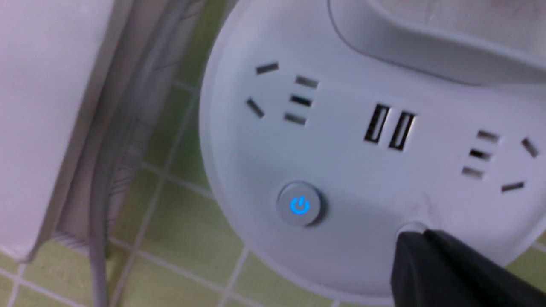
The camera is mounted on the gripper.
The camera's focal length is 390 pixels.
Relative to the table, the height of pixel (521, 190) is 32 millimetres.
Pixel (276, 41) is 31 millimetres above the table.
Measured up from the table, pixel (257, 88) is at 31 millimetres.
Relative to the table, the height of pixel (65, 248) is 0 millimetres.
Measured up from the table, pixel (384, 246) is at 32 millimetres.
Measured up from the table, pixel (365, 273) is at 31 millimetres.
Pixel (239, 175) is 30 millimetres above the table.
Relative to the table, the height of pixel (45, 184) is 39 millimetres.
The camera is 163 millimetres above the table.
